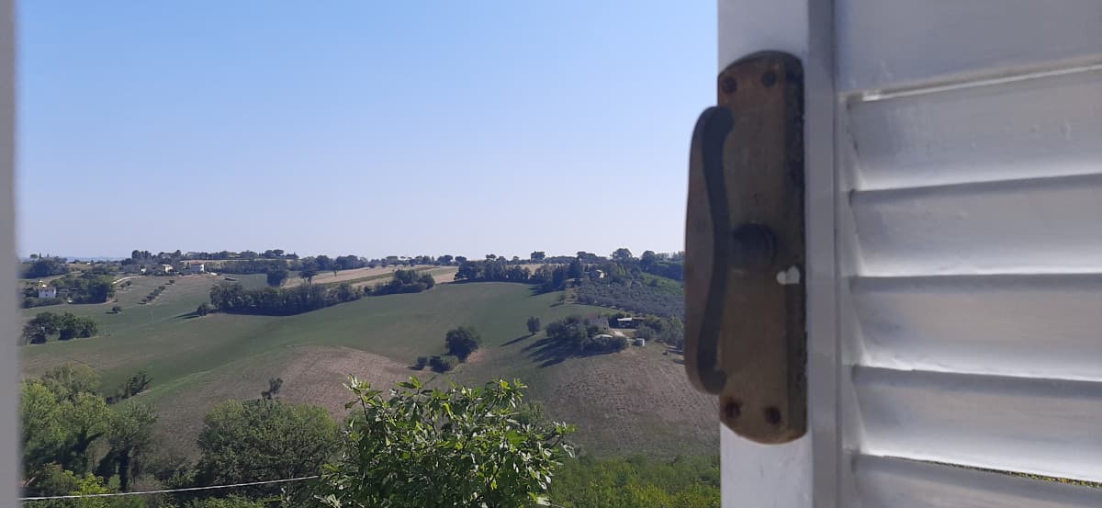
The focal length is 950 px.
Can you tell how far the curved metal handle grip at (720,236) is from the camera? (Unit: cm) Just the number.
38.3
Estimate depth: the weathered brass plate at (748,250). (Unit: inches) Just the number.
15.1
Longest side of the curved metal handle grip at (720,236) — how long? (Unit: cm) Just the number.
11.5
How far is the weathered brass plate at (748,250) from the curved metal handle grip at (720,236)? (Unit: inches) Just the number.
0.5
